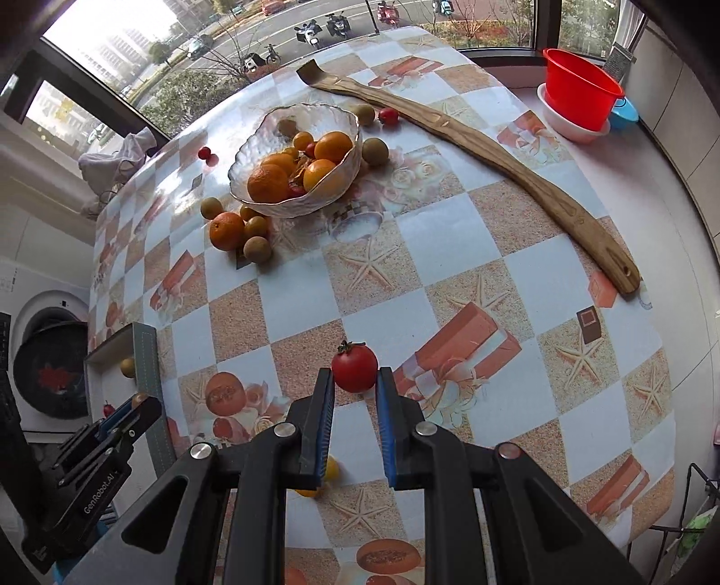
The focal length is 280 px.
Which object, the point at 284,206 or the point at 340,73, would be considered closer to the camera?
the point at 284,206

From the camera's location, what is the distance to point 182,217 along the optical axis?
30.5 centimetres

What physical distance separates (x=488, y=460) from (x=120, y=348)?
43.4 cm

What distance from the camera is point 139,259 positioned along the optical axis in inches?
12.67

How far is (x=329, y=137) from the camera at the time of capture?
0.21m

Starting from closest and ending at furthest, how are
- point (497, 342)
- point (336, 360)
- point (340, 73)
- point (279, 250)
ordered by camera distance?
point (336, 360)
point (497, 342)
point (279, 250)
point (340, 73)

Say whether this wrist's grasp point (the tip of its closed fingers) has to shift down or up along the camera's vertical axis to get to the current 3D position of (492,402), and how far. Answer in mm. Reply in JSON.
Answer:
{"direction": "down", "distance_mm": 29}

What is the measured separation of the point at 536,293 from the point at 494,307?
0.04 m

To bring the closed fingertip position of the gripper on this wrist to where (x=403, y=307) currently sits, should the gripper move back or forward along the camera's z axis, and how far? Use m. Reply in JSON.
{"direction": "forward", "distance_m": 0.070}

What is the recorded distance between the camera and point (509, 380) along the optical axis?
0.544 ft

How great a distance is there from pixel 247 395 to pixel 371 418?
0.362 feet

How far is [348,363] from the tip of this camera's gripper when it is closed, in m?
0.01

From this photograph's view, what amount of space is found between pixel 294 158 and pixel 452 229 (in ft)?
0.54

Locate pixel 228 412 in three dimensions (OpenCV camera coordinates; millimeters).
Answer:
(-114, 97, 223)

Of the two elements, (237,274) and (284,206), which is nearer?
(284,206)

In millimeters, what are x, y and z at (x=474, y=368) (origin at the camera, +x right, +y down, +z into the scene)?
(84, 42, 175)

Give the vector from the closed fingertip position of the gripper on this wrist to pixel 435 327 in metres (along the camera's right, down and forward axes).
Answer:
(0.057, -0.022, 0.060)

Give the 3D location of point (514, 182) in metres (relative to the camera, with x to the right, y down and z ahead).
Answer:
(0.138, -0.107, 0.191)

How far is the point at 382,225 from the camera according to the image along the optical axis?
218 millimetres

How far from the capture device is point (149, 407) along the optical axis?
0.16m

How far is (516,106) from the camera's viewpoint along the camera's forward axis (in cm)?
19.8

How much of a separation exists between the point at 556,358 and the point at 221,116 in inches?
20.88

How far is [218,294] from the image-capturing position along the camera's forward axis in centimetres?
25.4

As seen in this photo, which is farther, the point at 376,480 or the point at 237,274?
the point at 237,274

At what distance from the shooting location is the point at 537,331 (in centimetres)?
16.6

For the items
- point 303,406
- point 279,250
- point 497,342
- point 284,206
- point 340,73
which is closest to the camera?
point 303,406

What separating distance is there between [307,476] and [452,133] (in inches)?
10.57
